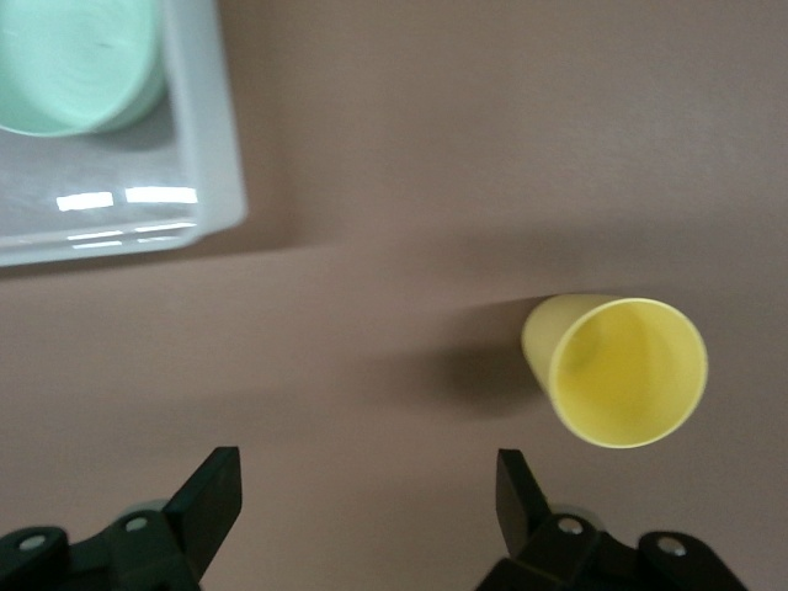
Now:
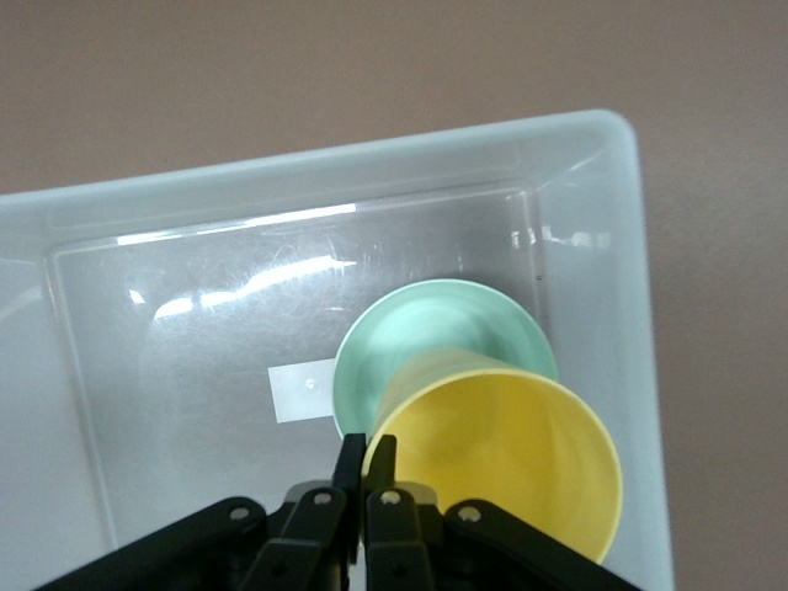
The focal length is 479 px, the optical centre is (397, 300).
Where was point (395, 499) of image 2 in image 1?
on the gripper
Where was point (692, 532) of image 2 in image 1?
[376, 241]
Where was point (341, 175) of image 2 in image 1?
out of view
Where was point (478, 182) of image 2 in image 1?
out of view
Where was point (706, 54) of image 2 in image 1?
out of view
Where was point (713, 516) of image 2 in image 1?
[398, 224]
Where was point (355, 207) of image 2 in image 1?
out of view
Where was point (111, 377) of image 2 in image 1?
out of view
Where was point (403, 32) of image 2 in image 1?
out of view
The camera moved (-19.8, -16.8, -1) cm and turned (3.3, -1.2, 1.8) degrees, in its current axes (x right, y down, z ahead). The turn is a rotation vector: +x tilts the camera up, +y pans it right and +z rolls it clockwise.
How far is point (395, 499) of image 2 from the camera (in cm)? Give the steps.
Match in image 1: it moves with the camera, so can't triangulate
Depth by eye ≈ 11.7 cm
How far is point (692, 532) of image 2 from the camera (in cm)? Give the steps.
Match in image 1: (376, 241)
Lens distortion: small
Corrected for the turn = (376, 241) rotated by (-3.3, 1.2, -1.8) degrees = (385, 269)
Shift in x = 385 - 692 = -307 px
Pixels from centre = 385 - 397 = -12 px
Depth = (focal length · move right - pixels from centre · move ahead) / shift = (479 · (-19.8) - (-12) · (-1)) / (-307) = (-9484.2 - 12) / (-307) = -9496.2 / (-307) = 30.9 cm
